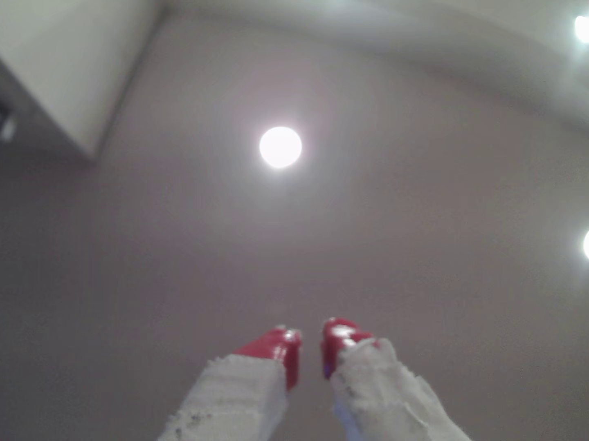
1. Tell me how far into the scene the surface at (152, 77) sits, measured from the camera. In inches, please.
Looks like 45.9 in.
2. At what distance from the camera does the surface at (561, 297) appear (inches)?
Roughly 44.6 in.
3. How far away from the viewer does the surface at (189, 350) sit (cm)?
Somewhere near 106.6 cm.
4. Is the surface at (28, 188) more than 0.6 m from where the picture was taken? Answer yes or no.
Yes.
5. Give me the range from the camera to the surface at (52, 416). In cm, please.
101.9 cm, roughly.
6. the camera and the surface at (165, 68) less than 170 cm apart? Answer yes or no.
Yes.
